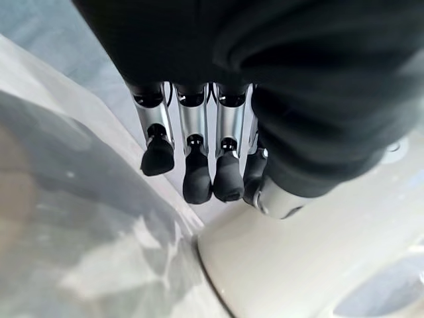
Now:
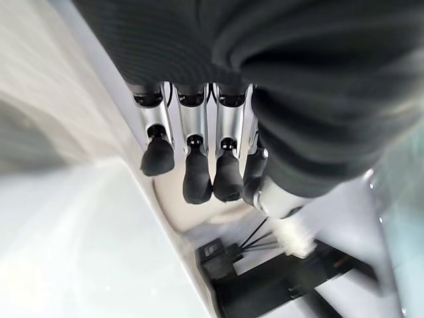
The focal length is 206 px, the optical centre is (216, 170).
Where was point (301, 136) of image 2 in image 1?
on the gripper
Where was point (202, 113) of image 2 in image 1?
moved
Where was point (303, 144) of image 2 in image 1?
on the gripper
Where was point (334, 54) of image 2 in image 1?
on the gripper
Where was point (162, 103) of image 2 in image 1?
on the gripper
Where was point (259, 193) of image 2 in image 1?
on the gripper
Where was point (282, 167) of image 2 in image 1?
on the gripper
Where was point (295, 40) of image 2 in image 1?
on the gripper
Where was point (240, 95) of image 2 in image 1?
on the gripper
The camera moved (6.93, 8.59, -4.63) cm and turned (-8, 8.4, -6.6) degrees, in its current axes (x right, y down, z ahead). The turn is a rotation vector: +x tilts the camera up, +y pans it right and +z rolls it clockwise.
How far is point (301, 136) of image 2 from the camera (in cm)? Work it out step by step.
Same point in image 1: it moves with the camera, so can't triangulate
Depth: about 6.0 cm
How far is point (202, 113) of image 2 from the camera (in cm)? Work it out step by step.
Same point in image 1: it moved, so can't triangulate
Depth: about 13.2 cm
